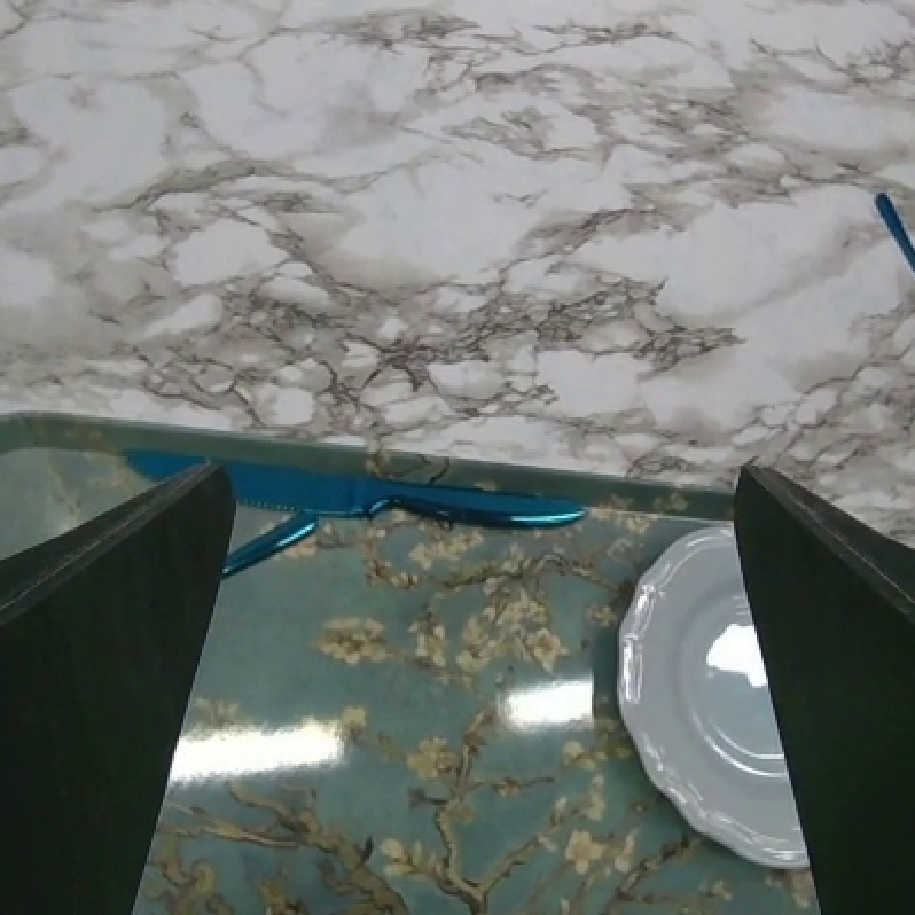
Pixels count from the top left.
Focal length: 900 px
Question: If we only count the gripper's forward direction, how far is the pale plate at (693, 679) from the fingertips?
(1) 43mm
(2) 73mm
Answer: 2

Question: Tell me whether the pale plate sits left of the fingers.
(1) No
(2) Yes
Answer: 1

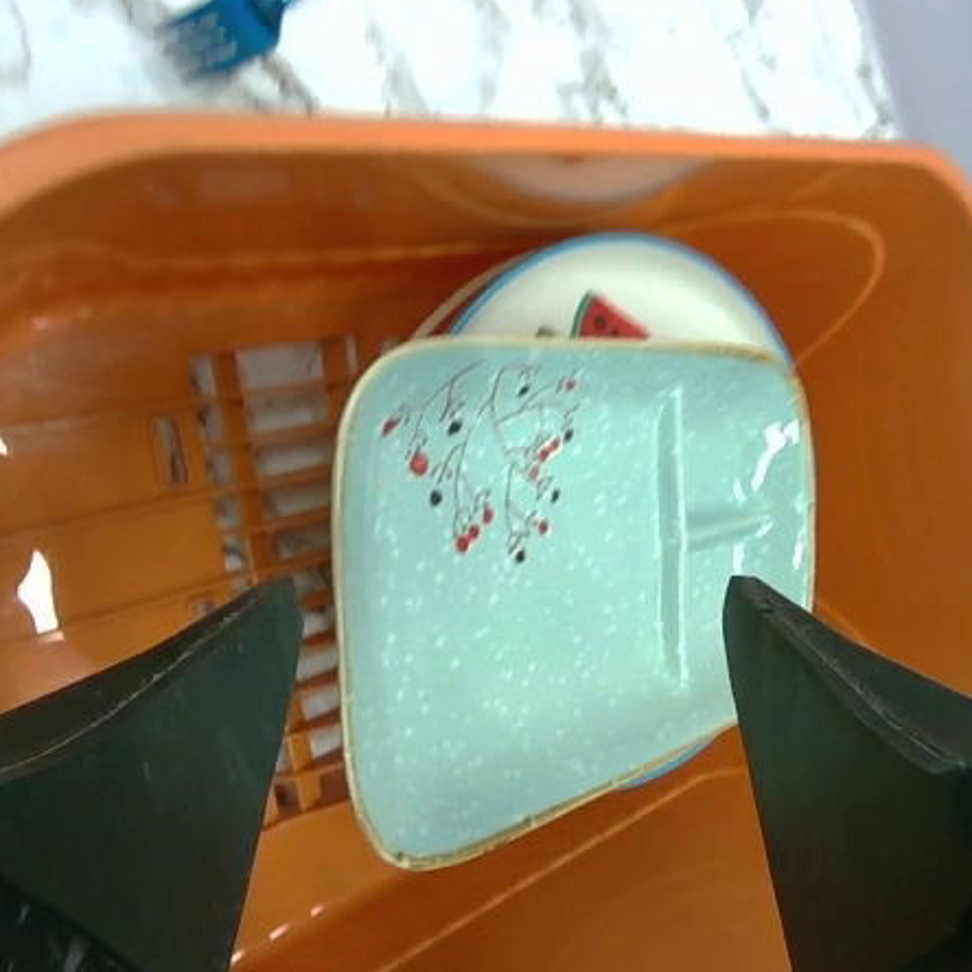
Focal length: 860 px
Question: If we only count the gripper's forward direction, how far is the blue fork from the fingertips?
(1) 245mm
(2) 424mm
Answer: 1

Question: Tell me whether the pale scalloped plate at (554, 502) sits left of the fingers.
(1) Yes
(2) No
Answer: 2

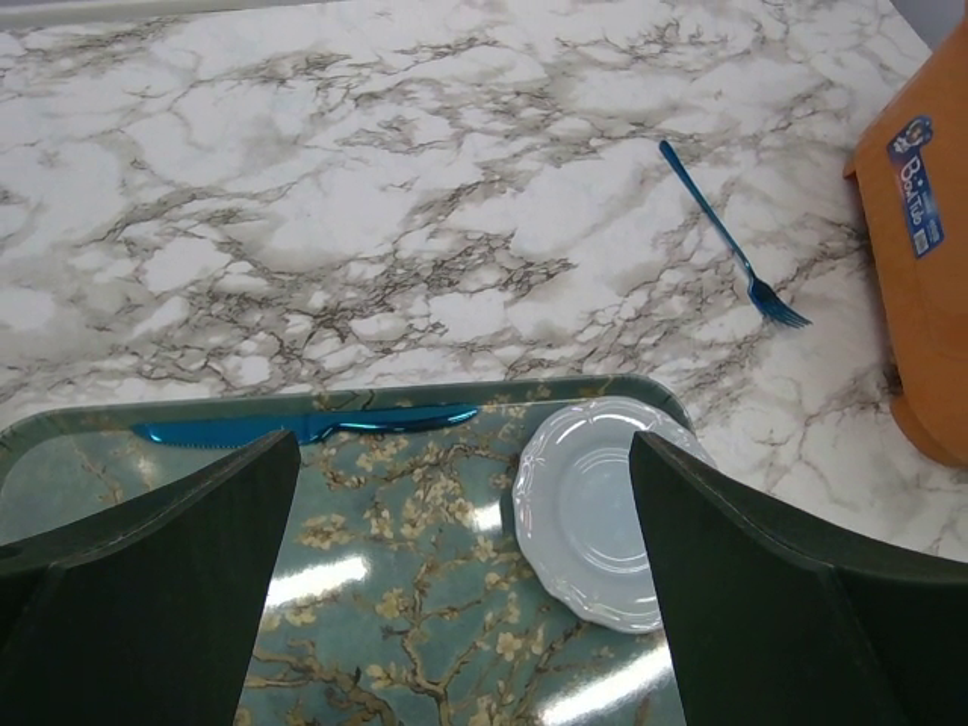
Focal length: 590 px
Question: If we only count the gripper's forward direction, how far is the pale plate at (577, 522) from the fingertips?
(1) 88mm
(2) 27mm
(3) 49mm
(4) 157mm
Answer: 1

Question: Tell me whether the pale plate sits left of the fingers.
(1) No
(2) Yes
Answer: 1

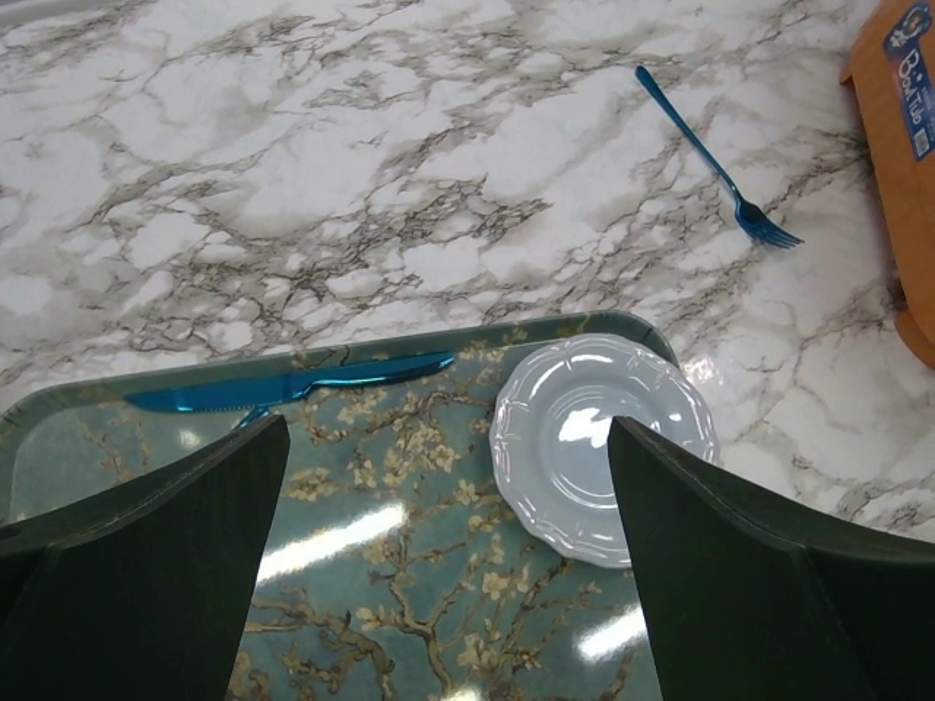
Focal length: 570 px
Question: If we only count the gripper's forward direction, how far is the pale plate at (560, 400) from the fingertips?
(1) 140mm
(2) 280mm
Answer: 1

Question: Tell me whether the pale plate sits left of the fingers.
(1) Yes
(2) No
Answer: 2

